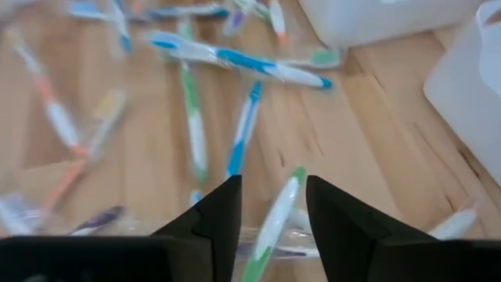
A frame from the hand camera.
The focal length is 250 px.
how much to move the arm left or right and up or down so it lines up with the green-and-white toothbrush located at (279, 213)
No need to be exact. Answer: right by 1 centimetre, down by 6 centimetres
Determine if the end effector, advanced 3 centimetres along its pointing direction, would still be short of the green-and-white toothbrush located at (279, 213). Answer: yep
